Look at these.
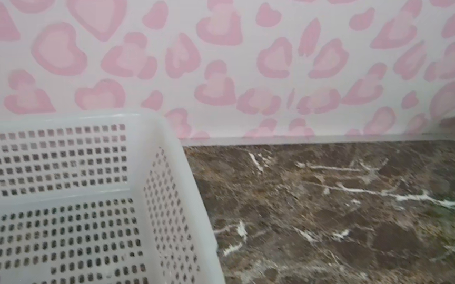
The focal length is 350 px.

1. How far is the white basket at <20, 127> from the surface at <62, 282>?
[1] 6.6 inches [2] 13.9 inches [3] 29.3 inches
1
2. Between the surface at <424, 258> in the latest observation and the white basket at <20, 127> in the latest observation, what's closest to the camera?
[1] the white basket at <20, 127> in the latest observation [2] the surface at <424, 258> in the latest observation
1
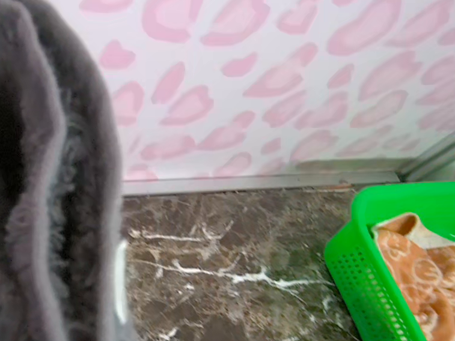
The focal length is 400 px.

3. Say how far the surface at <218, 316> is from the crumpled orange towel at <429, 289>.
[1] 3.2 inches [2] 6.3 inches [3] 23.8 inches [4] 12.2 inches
4
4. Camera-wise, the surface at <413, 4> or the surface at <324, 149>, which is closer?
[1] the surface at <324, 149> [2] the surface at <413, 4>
2
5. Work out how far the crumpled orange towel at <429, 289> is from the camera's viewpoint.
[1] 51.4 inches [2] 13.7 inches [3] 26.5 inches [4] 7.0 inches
3
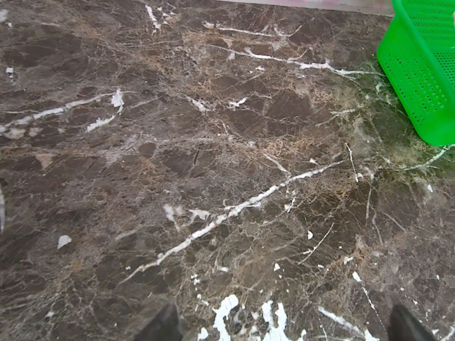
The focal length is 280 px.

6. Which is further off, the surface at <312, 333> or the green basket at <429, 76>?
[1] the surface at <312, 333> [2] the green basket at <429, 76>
2
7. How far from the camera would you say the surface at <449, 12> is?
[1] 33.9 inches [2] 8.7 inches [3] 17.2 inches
3
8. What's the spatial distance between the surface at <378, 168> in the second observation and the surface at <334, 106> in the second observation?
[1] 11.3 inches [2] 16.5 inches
1
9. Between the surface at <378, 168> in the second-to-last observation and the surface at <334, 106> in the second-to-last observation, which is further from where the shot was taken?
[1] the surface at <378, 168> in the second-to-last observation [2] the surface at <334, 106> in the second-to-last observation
1
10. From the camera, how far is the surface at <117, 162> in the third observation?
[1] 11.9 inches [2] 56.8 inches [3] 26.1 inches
1
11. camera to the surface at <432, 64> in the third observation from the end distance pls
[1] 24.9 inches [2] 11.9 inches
1
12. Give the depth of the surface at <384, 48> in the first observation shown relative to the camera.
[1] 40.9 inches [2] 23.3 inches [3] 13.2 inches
2
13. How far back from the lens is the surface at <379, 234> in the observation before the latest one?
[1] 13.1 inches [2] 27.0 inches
2
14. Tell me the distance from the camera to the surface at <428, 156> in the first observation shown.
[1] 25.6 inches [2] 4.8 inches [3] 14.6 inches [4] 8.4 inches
1
